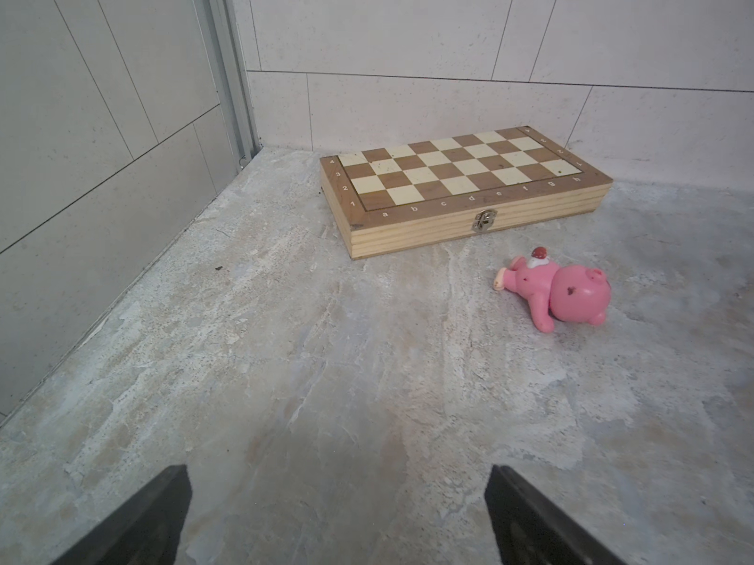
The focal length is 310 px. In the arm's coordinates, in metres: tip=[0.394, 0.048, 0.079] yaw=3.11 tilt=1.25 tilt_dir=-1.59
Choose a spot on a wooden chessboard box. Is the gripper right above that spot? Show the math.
Wooden chessboard box: at (463, 196)
Spot straight below the gripper: (341, 537)
Gap right in the image ≈ 0.110 m
Gap up in the image ≈ 0.215 m
Image right, in the arm's axes = (cos(yaw), sin(yaw)) = (cos(3.11), sin(3.11)) = (-1.000, 0.032)
Image up, in the arm's axes = (-sin(yaw), cos(yaw)) = (-0.032, -1.000)
Move = gap right × image right + gap up × image up = 0.110 × (-1.000, 0.032) + 0.215 × (-0.032, -1.000) = (-0.117, -0.211) m
New position = tip + move = (0.394, 0.048) + (-0.117, -0.211) = (0.277, -0.163) m
Length of the move = √((-0.117)² + (-0.211)²) = 0.241 m
Lined up (within 0.02 m)? 0.241 ≥ 0.02, so no
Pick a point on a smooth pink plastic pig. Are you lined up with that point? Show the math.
Smooth pink plastic pig: at (556, 288)
Spot straight below the gripper: (341, 537)
Gap right in the image ≈ 0.143 m
Gap up in the image ≈ 0.117 m
Image right, in the arm's axes = (cos(yaw), sin(yaw)) = (cos(3.11), sin(3.11)) = (-1.000, 0.032)
Image up, in the arm's axes = (-sin(yaw), cos(yaw)) = (-0.032, -1.000)
Move = gap right × image right + gap up × image up = 0.143 × (-1.000, 0.032) + 0.117 × (-0.032, -1.000) = (-0.147, -0.112) m
New position = tip + move = (0.394, 0.048) + (-0.147, -0.112) = (0.247, -0.064) m
Length of the move = √((-0.147)² + (-0.112)²) = 0.185 m
Lined up (within 0.02 m)? 0.185 ≥ 0.02, so no
